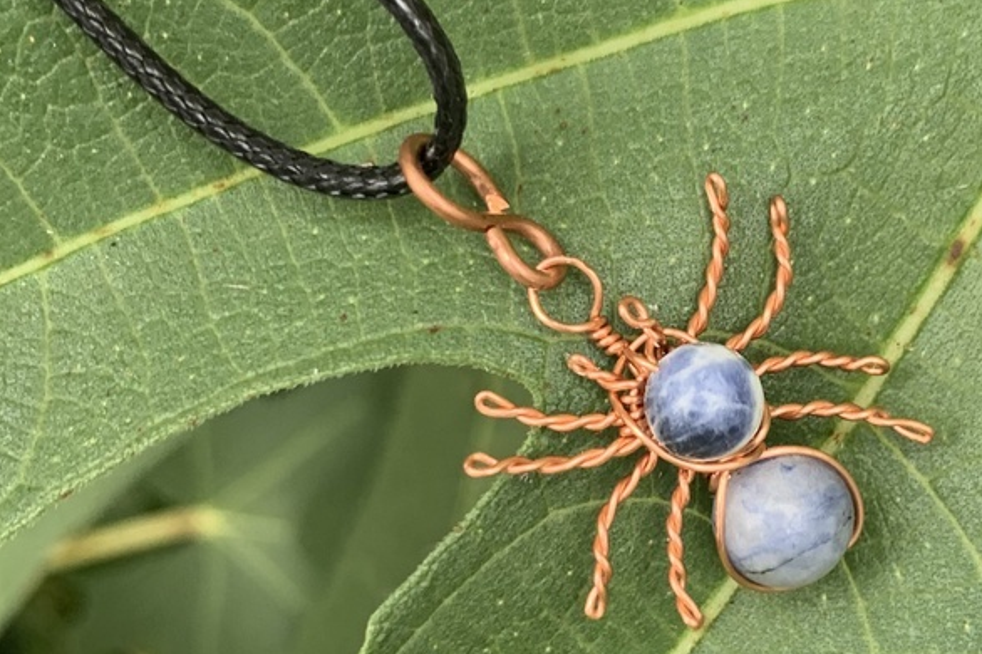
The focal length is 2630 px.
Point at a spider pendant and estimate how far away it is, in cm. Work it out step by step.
Location: (711, 435)
Edge pixels: (584, 326), (848, 547)
Span in the image = sqrt((848 - 584)**2 + (547 - 326)**2) = 344 px
Physical span ~ 2.4 cm
Distance from the camera = focal length * physical span / span in the image = 2630 * 2.4 / 344 = 18.3 cm
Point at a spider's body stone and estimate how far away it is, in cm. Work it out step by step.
Location: (785, 517)
Edge pixels: (728, 567), (843, 472)
Span in the image = sqrt((843 - 728)**2 + (567 - 472)**2) = 149 px
Physical span ~ 1.0 cm
Distance from the camera = focal length * physical span / span in the image = 2630 * 1.0 / 149 = 17.7 cm
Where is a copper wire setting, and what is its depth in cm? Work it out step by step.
Location: (640, 363)
Edge pixels: (399, 166), (852, 540)
Span in the image = sqrt((852 - 399)**2 + (540 - 166)**2) = 587 px
Physical span ~ 4.1 cm
Distance from the camera = focal length * physical span / span in the image = 2630 * 4.1 / 587 = 18.4 cm
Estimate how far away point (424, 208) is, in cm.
18.3
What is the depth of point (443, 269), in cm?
18.4
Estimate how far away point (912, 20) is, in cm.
18.3
